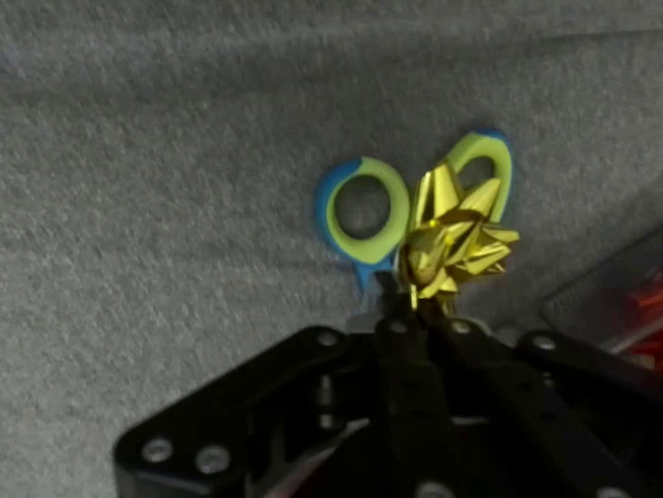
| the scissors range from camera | 231 mm |
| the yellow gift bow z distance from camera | 154 mm |
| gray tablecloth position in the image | 77,242 |
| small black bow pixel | Not found |
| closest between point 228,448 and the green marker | Not in view |
